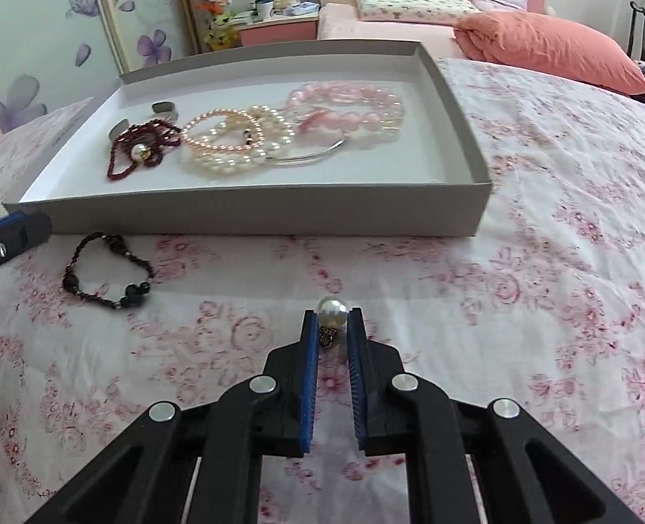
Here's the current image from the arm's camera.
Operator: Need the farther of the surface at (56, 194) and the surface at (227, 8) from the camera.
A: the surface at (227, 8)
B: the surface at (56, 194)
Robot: A: the surface at (227, 8)
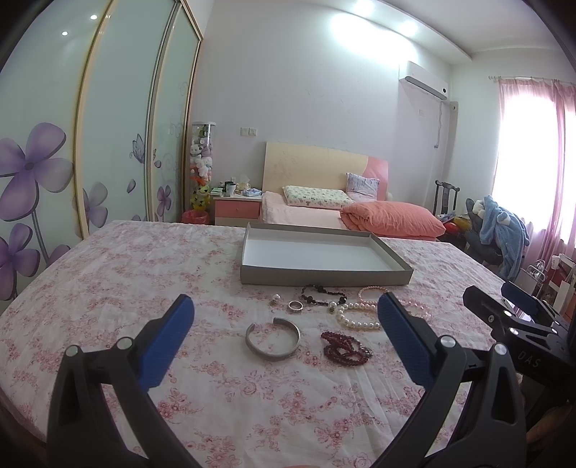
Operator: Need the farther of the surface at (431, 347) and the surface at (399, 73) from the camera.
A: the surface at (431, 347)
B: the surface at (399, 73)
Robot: B: the surface at (399, 73)
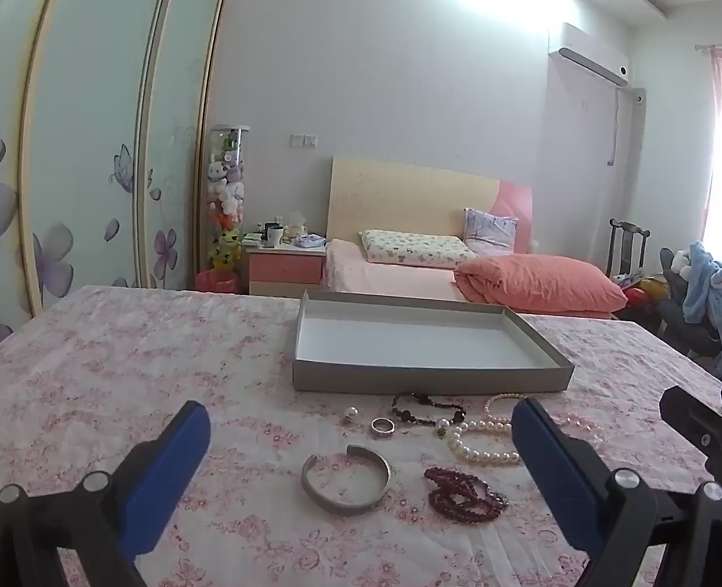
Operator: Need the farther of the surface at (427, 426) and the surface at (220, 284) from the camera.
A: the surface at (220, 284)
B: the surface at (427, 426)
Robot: A: the surface at (220, 284)
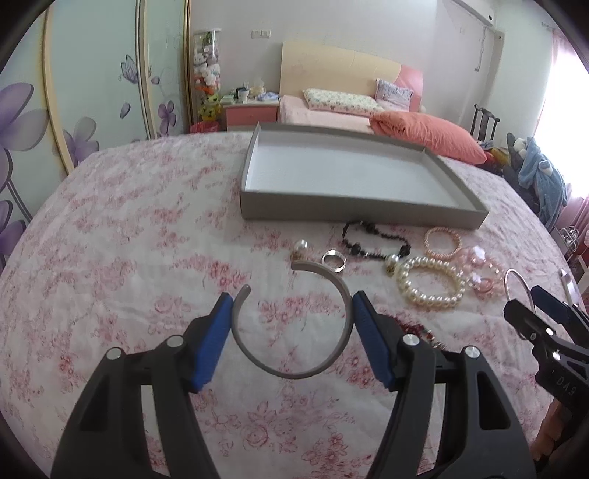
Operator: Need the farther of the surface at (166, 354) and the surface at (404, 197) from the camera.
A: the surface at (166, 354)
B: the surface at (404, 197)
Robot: B: the surface at (404, 197)
